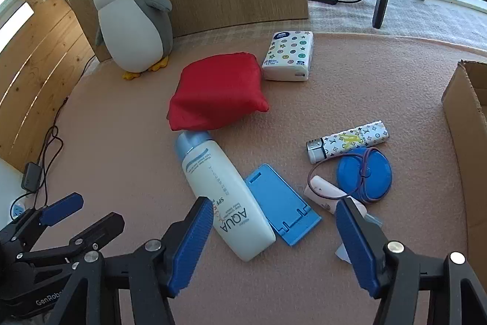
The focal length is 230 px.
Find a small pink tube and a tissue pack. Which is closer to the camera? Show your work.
Small pink tube: pixel (326, 192), depth ~ 17.9 cm
Tissue pack: pixel (289, 56), depth ~ 25.0 cm
Depths: 17.9 < 25.0
Answer: small pink tube
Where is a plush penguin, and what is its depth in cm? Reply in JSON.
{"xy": [130, 19], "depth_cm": 26.0}
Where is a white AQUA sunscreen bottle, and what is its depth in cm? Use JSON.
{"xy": [226, 196], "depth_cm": 18.6}
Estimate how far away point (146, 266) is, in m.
0.06
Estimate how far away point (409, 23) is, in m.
0.29
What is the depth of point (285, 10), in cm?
32.6
